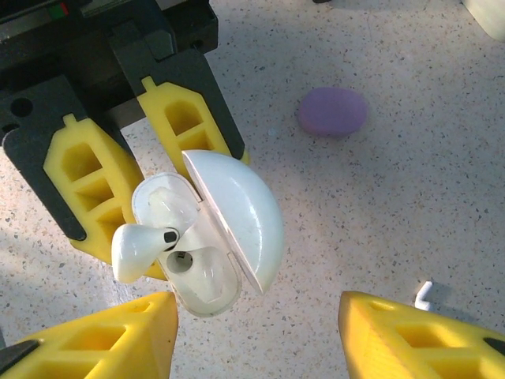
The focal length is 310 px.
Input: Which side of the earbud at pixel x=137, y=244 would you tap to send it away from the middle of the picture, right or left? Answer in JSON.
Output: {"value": "right"}
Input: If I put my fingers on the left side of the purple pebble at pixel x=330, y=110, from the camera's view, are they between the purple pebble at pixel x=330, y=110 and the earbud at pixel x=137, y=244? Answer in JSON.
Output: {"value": "yes"}
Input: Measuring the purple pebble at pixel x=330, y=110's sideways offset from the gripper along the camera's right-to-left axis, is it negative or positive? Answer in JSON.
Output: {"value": "negative"}
